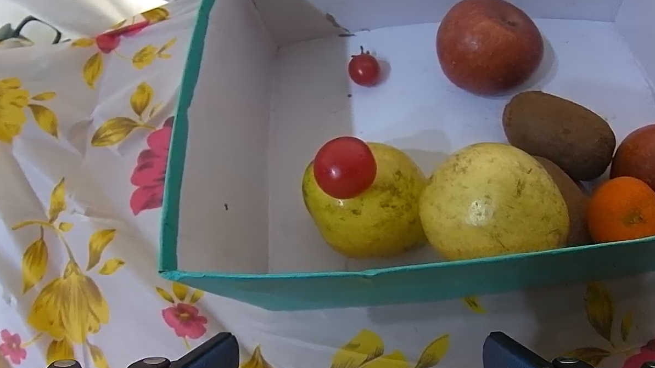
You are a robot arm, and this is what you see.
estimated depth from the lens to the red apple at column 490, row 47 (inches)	8.1
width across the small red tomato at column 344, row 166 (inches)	1.0
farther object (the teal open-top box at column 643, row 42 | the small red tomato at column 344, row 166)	teal open-top box
